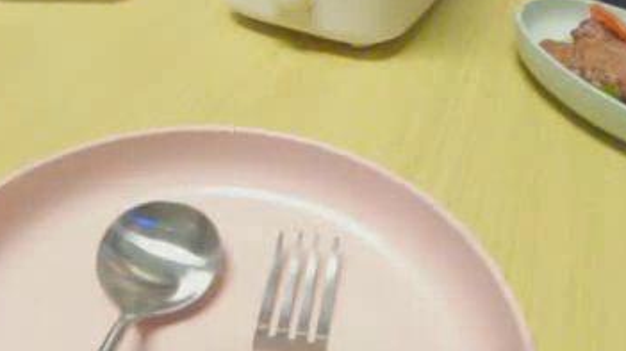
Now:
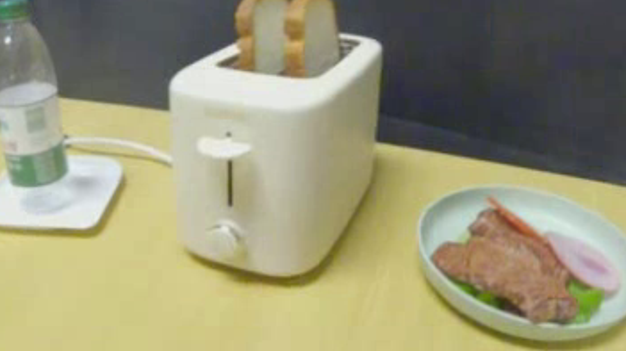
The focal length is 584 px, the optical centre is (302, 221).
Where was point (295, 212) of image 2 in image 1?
out of view
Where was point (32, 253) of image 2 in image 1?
[45, 19]
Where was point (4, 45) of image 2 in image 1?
out of view
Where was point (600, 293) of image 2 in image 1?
out of view
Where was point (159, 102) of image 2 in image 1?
out of view
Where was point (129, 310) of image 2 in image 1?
[151, 74]
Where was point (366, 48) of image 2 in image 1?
out of view
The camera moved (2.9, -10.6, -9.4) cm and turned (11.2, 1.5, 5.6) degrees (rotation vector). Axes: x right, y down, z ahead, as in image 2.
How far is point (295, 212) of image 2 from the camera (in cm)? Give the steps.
In image 1: out of view, so can't triangulate
Estimated depth ≈ 43.7 cm
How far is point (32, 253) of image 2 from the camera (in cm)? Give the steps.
In image 1: (45, 19)
Lens distortion: too large to triangulate
Estimated depth ≈ 49.8 cm
